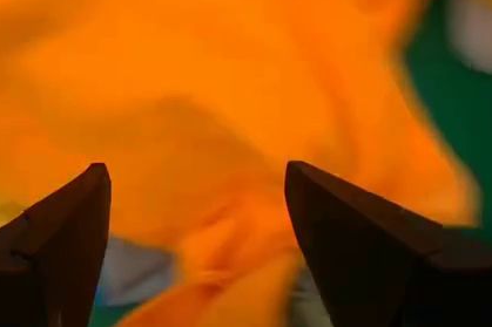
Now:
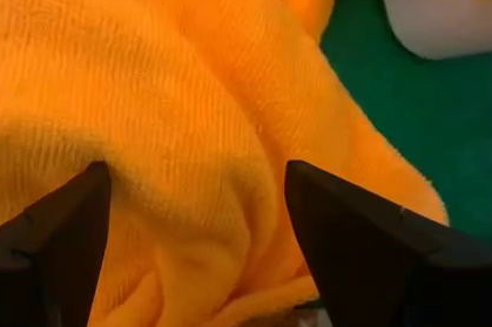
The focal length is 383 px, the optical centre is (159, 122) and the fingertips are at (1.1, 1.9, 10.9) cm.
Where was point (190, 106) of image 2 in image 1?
[291, 98]
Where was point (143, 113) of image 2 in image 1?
[259, 97]
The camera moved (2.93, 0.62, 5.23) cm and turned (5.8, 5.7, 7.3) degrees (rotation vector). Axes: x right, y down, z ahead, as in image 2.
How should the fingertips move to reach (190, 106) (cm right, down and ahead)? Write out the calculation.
Same point in image 1: (291, 98)
Lens distortion: small
Without the rotation = (291, 98) rotated by (-5.8, -5.7, -7.3) degrees = (248, 123)
Shift in x = 248 - 190 = 58 px
Pixels from centre = 248 - 159 = 89 px
Depth = (focal length · move right - pixels from centre · move ahead) / shift = (383 · 2.93 - 89 · 5.23) / 58 = (1122.19 - 465.47) / 58 = 656.72 / 58 = 11.3 cm
Right of the camera = (x - centre x) · depth / focal length = (190 - 159) · 11.3 / 383 = 0.9 cm
Down from the camera = (y - centre y) · depth / focal length = (106 - 122) · 11.3 / 383 = -0.5 cm
Offset = (right, down, depth) - fingertips = (0.9, -0.5, 11.3) - (1.1, 1.9, 10.9) = (-0.2, -2.4, 0.4) cm
Between the fingers? no
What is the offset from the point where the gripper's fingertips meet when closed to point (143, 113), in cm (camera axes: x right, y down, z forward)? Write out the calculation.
Same point in image 1: (259, 97)
Lens distortion: small
Without the rotation = (259, 97) rotated by (-5.8, -5.7, -7.3) degrees = (218, 126)
Shift in x = 218 - 143 = 75 px
Pixels from centre = 218 - 159 = 59 px
Depth = (focal length · move right - pixels from centre · move ahead) / shift = (383 · 2.93 - 59 · 5.23) / 75 = (1122.19 - 308.57) / 75 = 813.62 / 75 = 10.8 cm
Right of the camera = (x - centre x) · depth / focal length = (143 - 159) · 10.8 / 383 = -0.5 cm
Down from the camera = (y - centre y) · depth / focal length = (113 - 122) · 10.8 / 383 = -0.3 cm
Offset = (right, down, depth) - fingertips = (-0.5, -0.3, 10.8) - (1.1, 1.9, 10.9) = (-1.6, -2.2, -0.1) cm
Between the fingers? no
